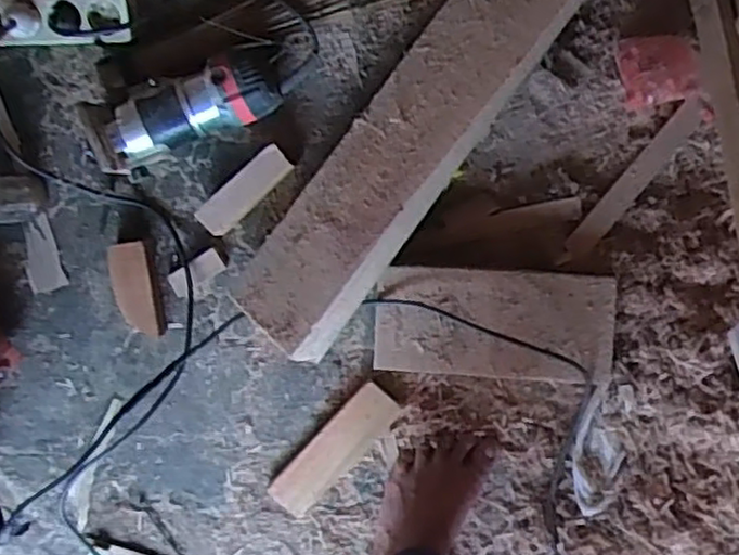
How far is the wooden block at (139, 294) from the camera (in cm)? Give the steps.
Edge pixels: (122, 243), (149, 336)
True size ≈ 11.5 cm
Size in the image = sqrt((149 - 122)^2 + (336 - 243)^2) = 97 px
Focal length ≈ 780 px
Distance = focal length * true size / size in the image = 780 * 11.5 / 97 = 92.5 cm
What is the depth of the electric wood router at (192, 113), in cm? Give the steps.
Edge pixels: (90, 147), (276, 82)
True size ≈ 21.9 cm
Size in the image = sqrt((276 - 90)^2 + (147 - 82)^2) = 197 px
Distance = focal length * true size / size in the image = 780 * 21.9 / 197 = 86.7 cm
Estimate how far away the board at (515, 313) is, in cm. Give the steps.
Edge pixels: (376, 314), (614, 329)
True size ≈ 26.6 cm
Size in the image = sqrt((614 - 376)^2 + (329 - 314)^2) = 238 px
Distance = focal length * true size / size in the image = 780 * 26.6 / 238 = 87.2 cm
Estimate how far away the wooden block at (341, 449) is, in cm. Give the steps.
Edge pixels: (279, 505), (389, 396)
True size ≈ 18.9 cm
Size in the image = sqrt((389 - 279)^2 + (505 - 396)^2) = 155 px
Distance = focal length * true size / size in the image = 780 * 18.9 / 155 = 95.1 cm
